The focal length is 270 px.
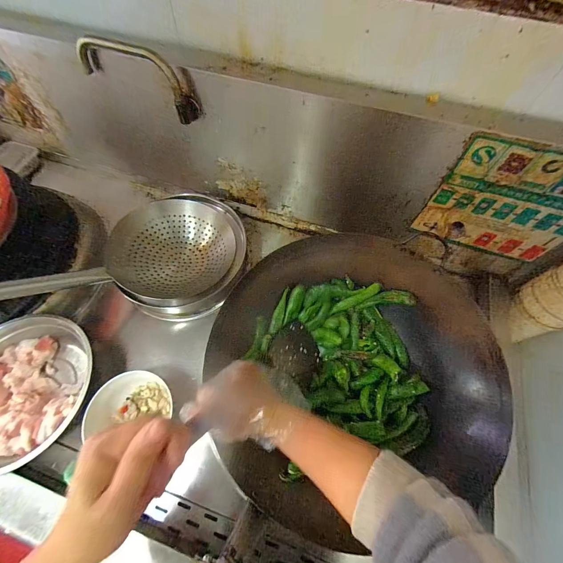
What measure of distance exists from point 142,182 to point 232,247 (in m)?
0.362

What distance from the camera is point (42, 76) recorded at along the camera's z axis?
22.45 inches

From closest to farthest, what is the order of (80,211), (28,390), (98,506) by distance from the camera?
1. (98,506)
2. (28,390)
3. (80,211)

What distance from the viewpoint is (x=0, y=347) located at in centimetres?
56.2

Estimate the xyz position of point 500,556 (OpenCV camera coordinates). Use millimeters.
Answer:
(157, 198, 194)

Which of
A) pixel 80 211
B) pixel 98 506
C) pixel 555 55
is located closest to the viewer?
pixel 98 506

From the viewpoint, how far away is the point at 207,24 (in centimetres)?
45.9

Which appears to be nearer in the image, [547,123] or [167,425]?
[167,425]

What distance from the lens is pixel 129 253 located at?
64.9 centimetres

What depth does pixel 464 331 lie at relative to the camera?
0.429 metres

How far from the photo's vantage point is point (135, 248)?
659 mm

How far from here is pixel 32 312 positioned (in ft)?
1.916

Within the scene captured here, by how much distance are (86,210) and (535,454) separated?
4.092 ft

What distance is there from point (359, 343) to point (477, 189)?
33.9cm

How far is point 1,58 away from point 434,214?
94.5cm

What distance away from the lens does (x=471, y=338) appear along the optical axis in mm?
419

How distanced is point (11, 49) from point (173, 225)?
1.418 feet

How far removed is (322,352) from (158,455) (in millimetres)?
353

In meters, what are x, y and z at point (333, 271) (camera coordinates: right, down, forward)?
(0.099, -0.019, 0.518)

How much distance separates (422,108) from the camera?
0.440m

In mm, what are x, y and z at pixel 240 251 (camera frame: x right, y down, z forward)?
(-97, -72, 636)

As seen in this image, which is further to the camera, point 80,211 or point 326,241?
point 80,211

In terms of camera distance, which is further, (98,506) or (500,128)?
(500,128)
